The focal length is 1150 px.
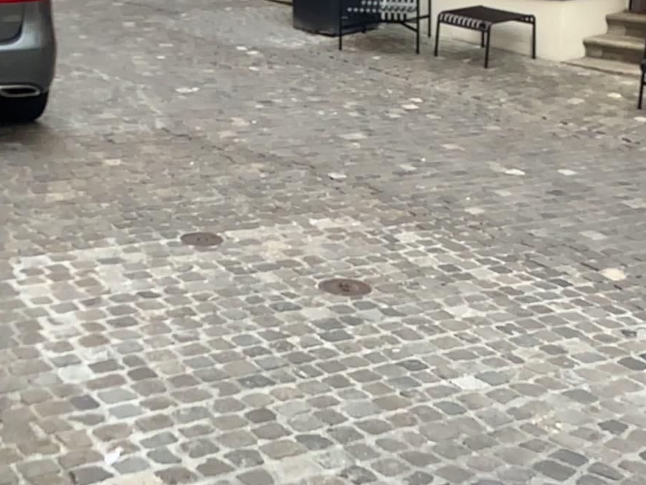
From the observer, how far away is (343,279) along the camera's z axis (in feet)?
14.9

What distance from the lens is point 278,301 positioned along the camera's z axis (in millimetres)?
4246

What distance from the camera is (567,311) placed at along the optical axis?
176 inches

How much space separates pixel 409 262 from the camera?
15.9ft

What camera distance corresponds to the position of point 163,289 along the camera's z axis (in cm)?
425

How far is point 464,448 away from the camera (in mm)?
3205

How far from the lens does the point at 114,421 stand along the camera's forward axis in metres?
3.18
